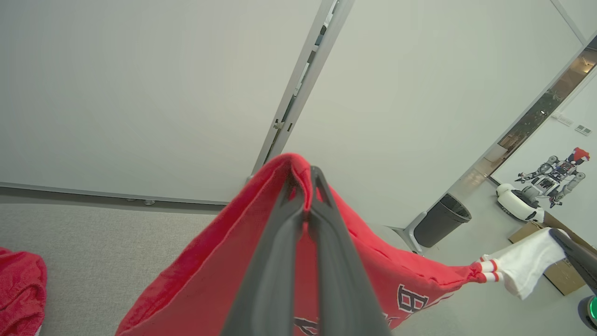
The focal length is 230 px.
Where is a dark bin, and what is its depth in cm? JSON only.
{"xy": [448, 213], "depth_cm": 131.9}
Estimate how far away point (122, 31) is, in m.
0.518
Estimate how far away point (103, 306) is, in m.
0.316
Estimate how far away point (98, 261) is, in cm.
36.0
